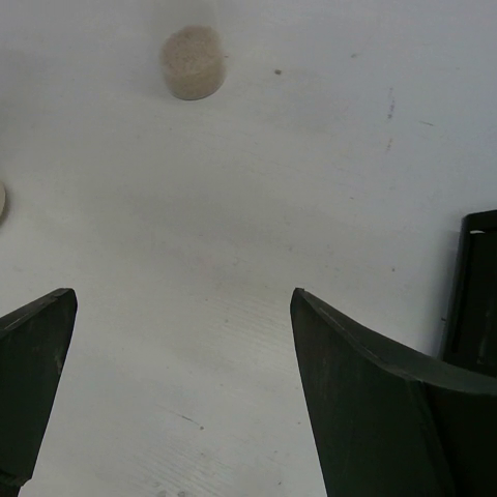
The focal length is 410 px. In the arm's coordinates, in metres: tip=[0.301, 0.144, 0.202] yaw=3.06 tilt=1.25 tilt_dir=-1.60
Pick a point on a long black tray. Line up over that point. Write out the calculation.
Long black tray: pixel (494, 289)
Spot straight below the gripper: (227, 356)
Gap right in the picture ≈ 0.182 m
Gap up in the picture ≈ 0.036 m
Picture right, in the arm's axes = (cos(yaw), sin(yaw)) = (cos(3.06), sin(3.06)) = (-0.997, 0.082)
Picture up, in the arm's axes = (-sin(yaw), cos(yaw)) = (-0.082, -0.997)
Move = gap right · picture right + gap up · picture up = 0.182 · (-0.997, 0.082) + 0.036 · (-0.082, -0.997) = (-0.184, -0.021) m
Target = tip + move = (0.301, 0.144) + (-0.184, -0.021) = (0.117, 0.123) m
Distance to move = √((-0.184)² + (-0.021)²) = 0.185 m
Lined up before the move (within 0.02 m)? 0.185 ≥ 0.02, so no
